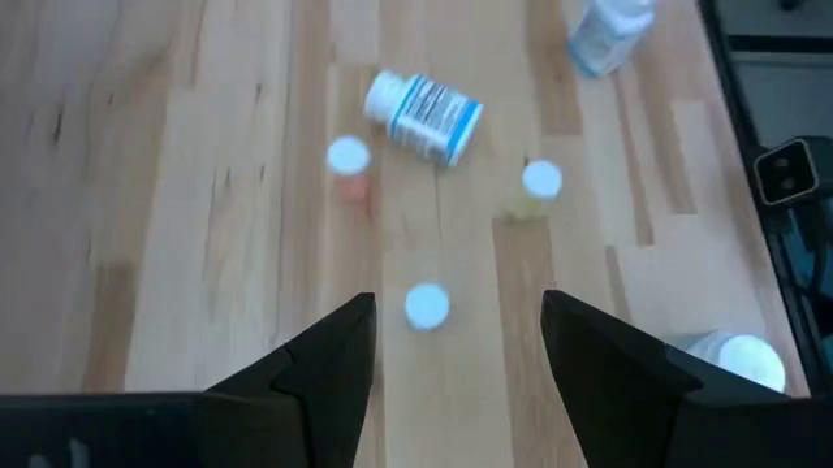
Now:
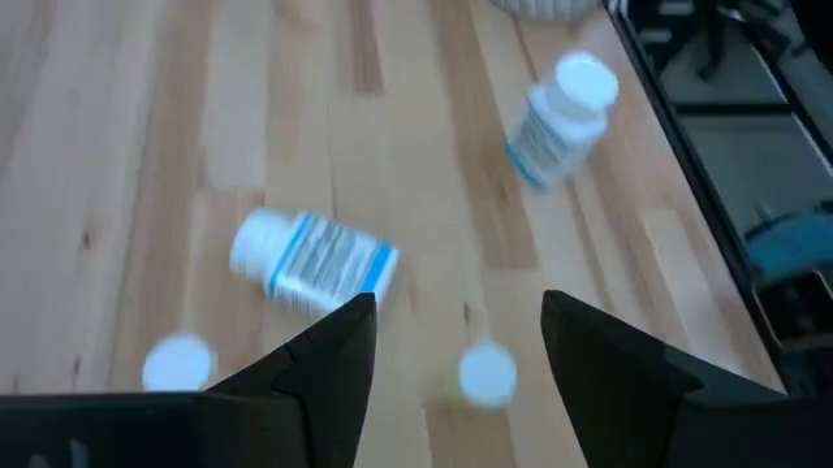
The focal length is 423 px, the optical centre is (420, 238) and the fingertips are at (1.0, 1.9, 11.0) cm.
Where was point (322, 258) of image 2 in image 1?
[430, 105]
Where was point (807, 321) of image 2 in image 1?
[790, 182]
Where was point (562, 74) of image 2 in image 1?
out of view
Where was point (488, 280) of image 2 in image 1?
[544, 139]
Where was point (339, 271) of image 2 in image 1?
[441, 115]
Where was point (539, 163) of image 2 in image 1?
[592, 54]
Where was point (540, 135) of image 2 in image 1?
[596, 29]
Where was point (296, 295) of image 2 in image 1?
[411, 130]
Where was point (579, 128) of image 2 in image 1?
[630, 21]
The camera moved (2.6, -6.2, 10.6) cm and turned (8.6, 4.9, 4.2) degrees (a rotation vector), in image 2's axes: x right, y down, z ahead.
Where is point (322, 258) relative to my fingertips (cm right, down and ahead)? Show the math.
In image 1: (430, 105)
Lens distortion: small
Corrected for the turn = (430, 105) rotated by (-8.6, -4.9, -4.2) degrees = (387, 173)
Disparity in y = 173 - 258 = -85 px
Pixels from centre = 173 - 238 = -65 px
Depth = (focal length * move down - pixels from centre * move ahead) / disparity = (423 * (-6.2) - (-65) * 10.6) / (-85) = (-2622.6 - (-689)) / (-85) = -1933.6 / (-85) = 22.7 cm
Right of the camera = (x - centre x) * depth / focal length = (322 - 420) * 22.7 / 423 = -5.3 cm
Down from the camera = (y - centre y) * depth / focal length = (258 - 238) * 22.7 / 423 = 1.1 cm
From the fingertips = (right, down, depth) - fingertips = (-5.3, 1.1, 22.7) - (1.0, 1.9, 11.0) = (-6.3, -0.8, 11.7) cm
Is that point where the fingertips would close? no
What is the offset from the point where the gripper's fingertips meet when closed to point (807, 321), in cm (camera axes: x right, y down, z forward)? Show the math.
In image 1: (790, 182)
Lens distortion: small
Corrected for the turn = (790, 182) rotated by (-8.6, -4.9, -4.2) degrees = (724, 224)
Disparity in y = 224 - 321 = -97 px
Pixels from centre = 224 - 238 = -14 px
Depth = (focal length * move down - pixels from centre * move ahead) / disparity = (423 * (-6.2) - (-14) * 10.6) / (-97) = (-2622.6 - (-148.4)) / (-97) = -2474.2 / (-97) = 25.5 cm
Right of the camera ~ 23.7 cm
Down from the camera ~ 5.1 cm
From the fingertips = (right, down, depth) - fingertips = (23.7, 5.1, 25.5) - (1.0, 1.9, 11.0) = (22.7, 3.2, 14.5) cm
Is that point where the fingertips would close? no
